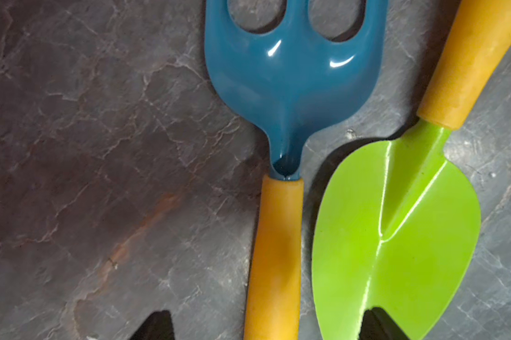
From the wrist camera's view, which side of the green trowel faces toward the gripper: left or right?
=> left
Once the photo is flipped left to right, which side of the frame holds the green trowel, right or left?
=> left
